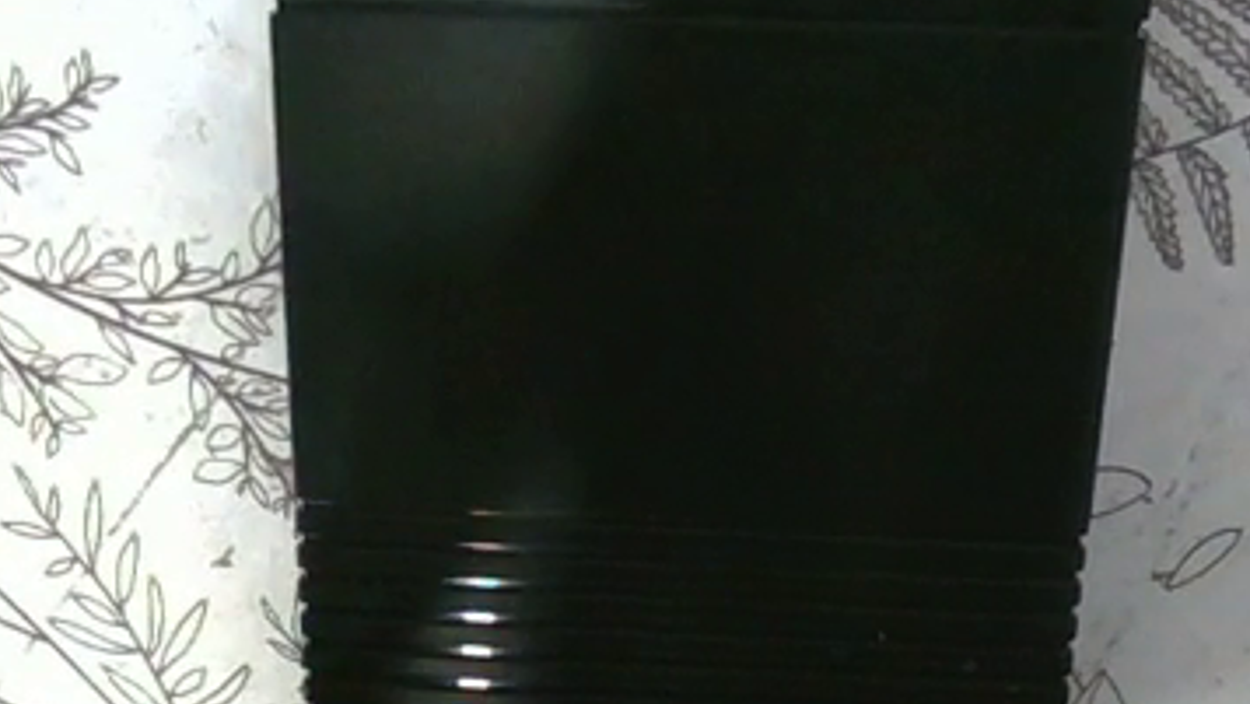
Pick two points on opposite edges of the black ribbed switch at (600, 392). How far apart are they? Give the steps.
Real size ≈ 6.6 cm
Edge pixels: (292, 392), (1101, 392)
Size in the image = 1101 − 292 = 809 px
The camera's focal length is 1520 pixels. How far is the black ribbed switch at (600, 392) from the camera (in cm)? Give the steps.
Distance from the camera = focal length × real size ÷ size in the image = 1520 × 6.6 ÷ 809 = 12.4 cm
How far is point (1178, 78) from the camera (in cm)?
13.5
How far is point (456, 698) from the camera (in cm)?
13.3
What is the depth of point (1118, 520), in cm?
14.9
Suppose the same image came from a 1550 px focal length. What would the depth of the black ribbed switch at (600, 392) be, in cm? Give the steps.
Distance from the camera = focal length × real size ÷ size in the image = 1550 × 6.6 ÷ 809 = 12.6 cm
